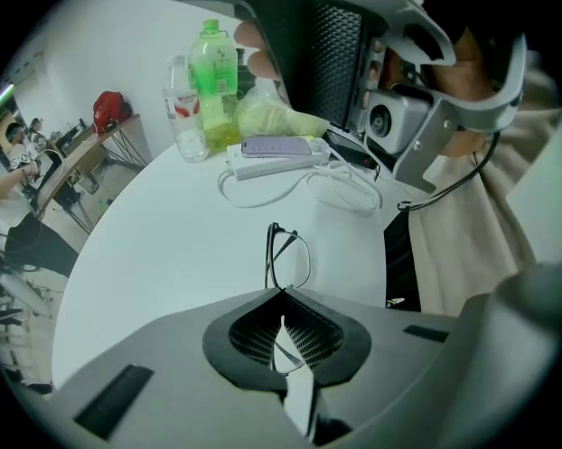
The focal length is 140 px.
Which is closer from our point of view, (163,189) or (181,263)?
(181,263)

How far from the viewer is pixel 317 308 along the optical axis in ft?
0.237

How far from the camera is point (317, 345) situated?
0.066 metres

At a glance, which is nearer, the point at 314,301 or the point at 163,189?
the point at 314,301

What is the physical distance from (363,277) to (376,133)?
0.213 meters

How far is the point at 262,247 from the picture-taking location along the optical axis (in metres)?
0.201

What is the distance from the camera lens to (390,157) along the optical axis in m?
0.063

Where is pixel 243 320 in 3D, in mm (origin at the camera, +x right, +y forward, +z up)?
(-20, 62, -51)

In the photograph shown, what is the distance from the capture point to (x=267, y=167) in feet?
0.866

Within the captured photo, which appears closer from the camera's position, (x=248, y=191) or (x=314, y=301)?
(x=314, y=301)

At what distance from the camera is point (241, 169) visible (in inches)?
9.57

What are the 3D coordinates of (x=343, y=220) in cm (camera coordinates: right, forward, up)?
(12.1, 25.0, 0.7)

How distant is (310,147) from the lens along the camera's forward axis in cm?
28.5

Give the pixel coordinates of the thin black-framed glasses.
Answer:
[287,258]

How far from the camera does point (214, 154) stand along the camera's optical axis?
0.296m

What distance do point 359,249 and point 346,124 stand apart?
0.686 feet

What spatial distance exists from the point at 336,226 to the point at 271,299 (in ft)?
0.632

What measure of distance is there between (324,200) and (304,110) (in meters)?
0.211
